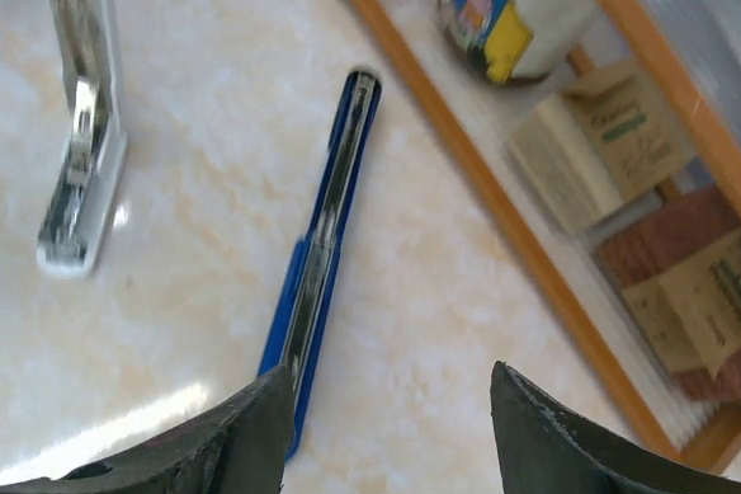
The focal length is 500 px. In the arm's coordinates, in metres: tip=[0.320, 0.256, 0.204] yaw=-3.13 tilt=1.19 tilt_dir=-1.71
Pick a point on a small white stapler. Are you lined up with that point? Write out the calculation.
Small white stapler: pixel (71, 234)
Going straight down, the gripper lands at: (295, 419)
Error right in the image ≈ -0.136 m
Error up in the image ≈ 0.098 m
Image right, in the arm's axes = (cos(yaw), sin(yaw)) = (cos(-3.13), sin(-3.13)) = (-1.000, -0.012)
Image up, in the arm's axes = (-sin(yaw), cos(yaw)) = (0.012, -1.000)
Move = error right × image right + error up × image up = -0.136 × (-1.000, -0.012) + 0.098 × (0.012, -1.000) = (0.137, -0.096) m
Goal = tip + move = (0.320, 0.256) + (0.137, -0.096) = (0.457, 0.160) m
Length of the move = √(0.137² + (-0.096)²) = 0.167 m
Lined up (within 0.02 m)? 0.167 ≥ 0.02, so no
